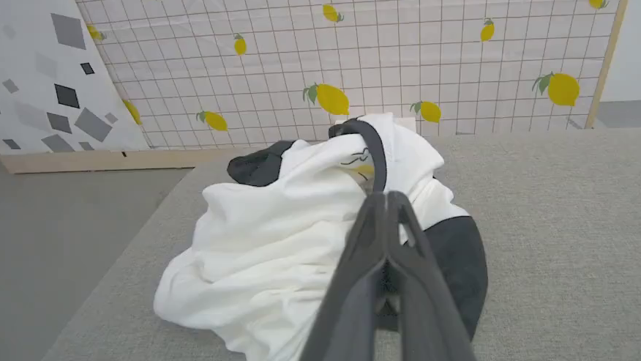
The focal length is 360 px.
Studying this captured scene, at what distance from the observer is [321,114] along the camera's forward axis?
3.250ft

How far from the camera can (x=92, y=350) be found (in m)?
0.288

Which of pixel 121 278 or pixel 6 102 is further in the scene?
pixel 6 102

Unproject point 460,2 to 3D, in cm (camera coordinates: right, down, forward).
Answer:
(30.9, -39.8, 76.1)

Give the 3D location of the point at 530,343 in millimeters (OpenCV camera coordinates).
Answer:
(131, 103, 208)

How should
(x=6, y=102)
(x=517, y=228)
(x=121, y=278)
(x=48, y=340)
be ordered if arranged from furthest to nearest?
(x=6, y=102), (x=48, y=340), (x=121, y=278), (x=517, y=228)

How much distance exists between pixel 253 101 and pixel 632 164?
33.97 inches

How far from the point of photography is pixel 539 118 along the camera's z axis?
87.5cm

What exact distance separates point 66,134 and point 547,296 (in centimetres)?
132.1

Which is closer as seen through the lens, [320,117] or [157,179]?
[320,117]

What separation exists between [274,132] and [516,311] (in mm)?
887

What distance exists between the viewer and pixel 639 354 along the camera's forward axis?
187 millimetres

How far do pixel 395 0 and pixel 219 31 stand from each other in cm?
42.7

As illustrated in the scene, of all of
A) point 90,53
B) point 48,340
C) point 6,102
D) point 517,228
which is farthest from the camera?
point 6,102

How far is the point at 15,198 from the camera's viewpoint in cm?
122.2

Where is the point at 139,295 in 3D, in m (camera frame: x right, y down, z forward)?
(-0.151, 0.097, 0.324)

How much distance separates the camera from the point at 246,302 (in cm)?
23.6

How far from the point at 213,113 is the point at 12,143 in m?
0.685

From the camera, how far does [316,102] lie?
0.971 m

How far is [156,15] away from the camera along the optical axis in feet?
2.970

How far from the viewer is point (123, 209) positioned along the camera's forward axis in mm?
1083

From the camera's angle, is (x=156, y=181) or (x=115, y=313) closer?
(x=115, y=313)

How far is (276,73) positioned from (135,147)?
0.518m
